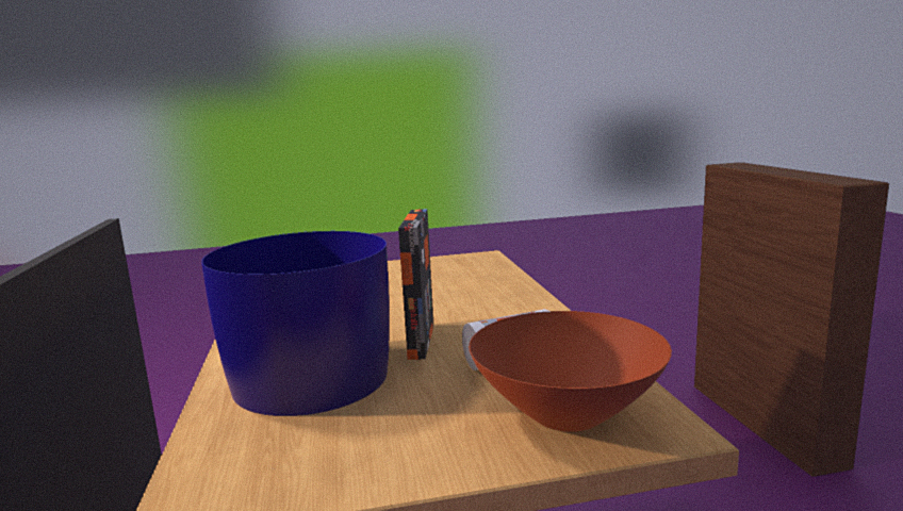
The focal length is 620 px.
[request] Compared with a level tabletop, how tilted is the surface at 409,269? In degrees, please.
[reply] 90
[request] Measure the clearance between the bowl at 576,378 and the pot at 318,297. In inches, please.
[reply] 4.5
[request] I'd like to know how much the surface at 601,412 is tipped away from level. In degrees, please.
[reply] 49
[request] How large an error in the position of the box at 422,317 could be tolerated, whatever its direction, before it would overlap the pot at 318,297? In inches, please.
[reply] 0.8
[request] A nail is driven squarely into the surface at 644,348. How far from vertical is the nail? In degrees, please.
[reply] 57
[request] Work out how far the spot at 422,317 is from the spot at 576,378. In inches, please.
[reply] 8.3
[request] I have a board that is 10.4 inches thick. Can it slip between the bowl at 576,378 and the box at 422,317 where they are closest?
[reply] no
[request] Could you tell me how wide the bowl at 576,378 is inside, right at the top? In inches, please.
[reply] 7.8
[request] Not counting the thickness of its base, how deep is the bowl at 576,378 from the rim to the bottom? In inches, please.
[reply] 2.9
